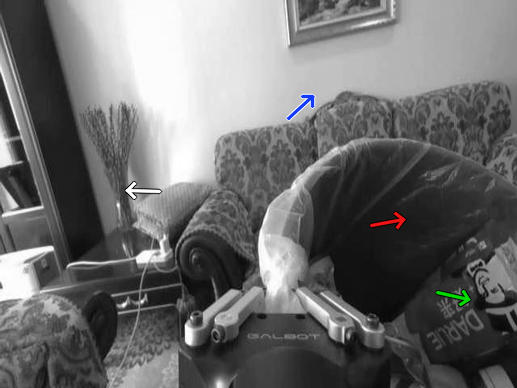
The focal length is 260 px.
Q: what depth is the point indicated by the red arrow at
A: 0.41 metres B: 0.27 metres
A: B
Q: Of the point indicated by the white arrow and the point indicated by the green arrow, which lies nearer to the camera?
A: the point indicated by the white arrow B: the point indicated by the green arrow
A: B
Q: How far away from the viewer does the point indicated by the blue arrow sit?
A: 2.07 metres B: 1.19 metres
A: A
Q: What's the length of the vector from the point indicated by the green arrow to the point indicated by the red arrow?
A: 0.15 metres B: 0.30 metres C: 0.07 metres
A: C
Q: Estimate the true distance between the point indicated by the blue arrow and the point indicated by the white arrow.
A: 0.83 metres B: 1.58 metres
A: B
